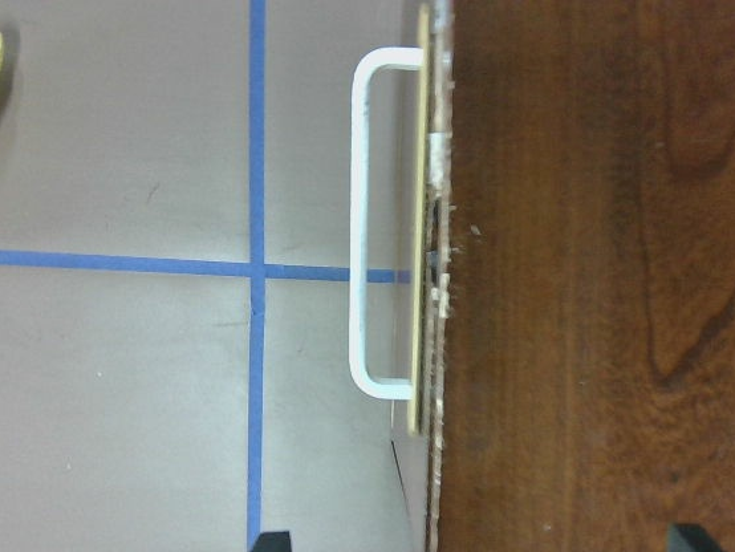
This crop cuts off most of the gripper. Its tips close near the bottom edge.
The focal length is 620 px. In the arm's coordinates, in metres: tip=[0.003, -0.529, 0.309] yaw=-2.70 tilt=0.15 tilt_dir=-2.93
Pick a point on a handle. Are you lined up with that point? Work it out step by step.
Handle: pixel (403, 59)
Where the gripper would land: (419, 412)
Error right in the picture ≈ 0.001 m
Error up in the picture ≈ 0.160 m
Picture right, in the arm's axes = (cos(yaw), sin(yaw)) = (cos(-2.70), sin(-2.70)) = (-0.904, -0.427)
Picture up, in the arm's axes = (-sin(yaw), cos(yaw)) = (0.427, -0.904)
Move = error right · picture right + error up · picture up = 0.001 · (-0.904, -0.427) + 0.160 · (0.427, -0.904) = (0.067, -0.145) m
New position = tip + move = (0.003, -0.529) + (0.067, -0.145) = (0.070, -0.674) m
Length of the move = √(0.067² + (-0.145)²) = 0.160 m
Lined up (within 0.02 m)? 0.160 ≥ 0.02, so no
